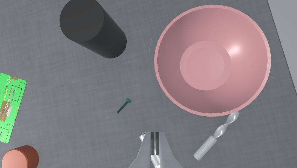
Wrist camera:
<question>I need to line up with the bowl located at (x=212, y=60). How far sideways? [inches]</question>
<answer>right 2.6</answer>
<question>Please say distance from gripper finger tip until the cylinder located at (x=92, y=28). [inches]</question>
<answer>4.2</answer>
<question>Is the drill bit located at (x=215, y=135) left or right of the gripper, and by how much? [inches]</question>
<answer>right 2.7</answer>
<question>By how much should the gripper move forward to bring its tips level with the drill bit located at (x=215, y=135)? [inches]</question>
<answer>2.4</answer>
